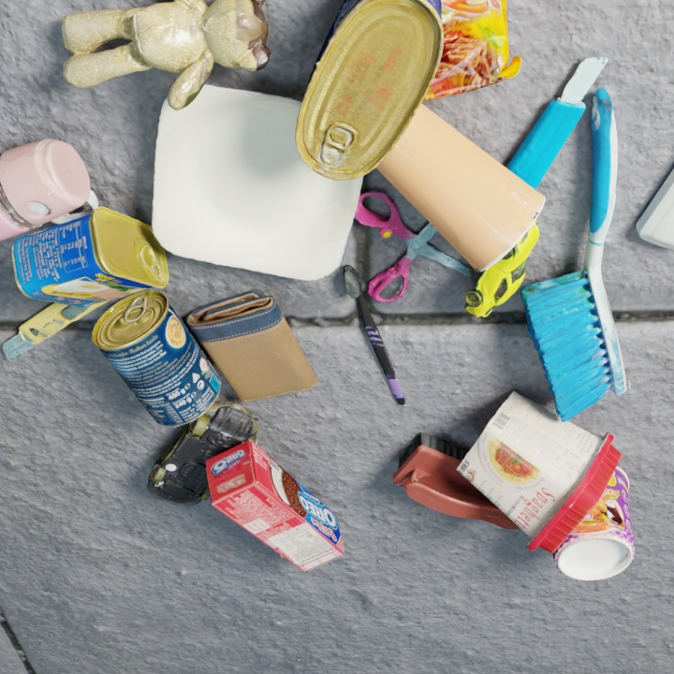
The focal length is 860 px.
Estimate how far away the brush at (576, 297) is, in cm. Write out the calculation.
Edge pixels: (597, 89), (610, 392)
Real size across the line of sight: about 26.4 cm
Size in the image = sqrt((610 - 597)^2 + (392 - 89)^2) = 303 px
Distance = focal length * real size / size in the image = 860 * 26.4 / 303 = 74.9 cm
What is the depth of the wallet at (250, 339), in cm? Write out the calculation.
Edge pixels: (224, 299), (277, 396)
Real size across the line of sight: about 10.6 cm
Size in the image = sqrt((277 - 224)^2 + (396 - 299)^2) = 111 px
Distance = focal length * real size / size in the image = 860 * 10.6 / 111 = 82.1 cm
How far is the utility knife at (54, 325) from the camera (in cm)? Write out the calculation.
Edge pixels: (7, 359), (106, 301)
Real size across the line of sight: about 10.8 cm
Size in the image = sqrt((106 - 7)^2 + (359 - 301)^2) = 115 px
Distance = focal length * real size / size in the image = 860 * 10.8 / 115 = 80.8 cm
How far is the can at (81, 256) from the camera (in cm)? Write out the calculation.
Edge pixels: (16, 282), (162, 247)
Real size across the line of sight: about 12.5 cm
Size in the image = sqrt((162 - 16)^2 + (282 - 247)^2) = 150 px
Distance = focal length * real size / size in the image = 860 * 12.5 / 150 = 71.7 cm
